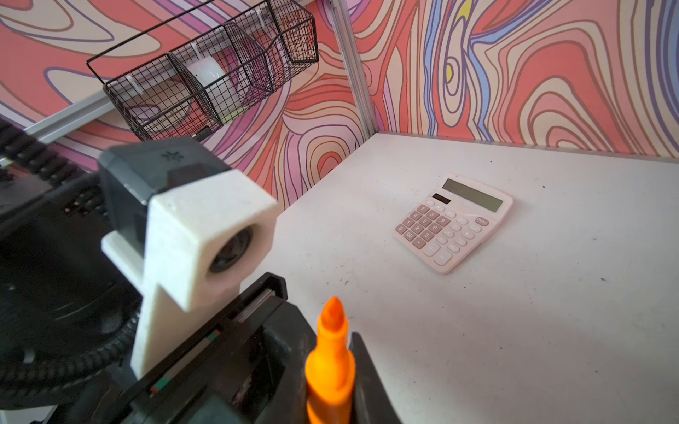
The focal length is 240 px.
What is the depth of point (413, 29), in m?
0.529
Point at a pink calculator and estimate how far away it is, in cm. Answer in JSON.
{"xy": [456, 218], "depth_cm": 37.1}
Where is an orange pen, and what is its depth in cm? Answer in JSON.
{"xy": [331, 364], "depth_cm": 6.2}
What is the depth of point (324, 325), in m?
0.063
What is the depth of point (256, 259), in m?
0.089
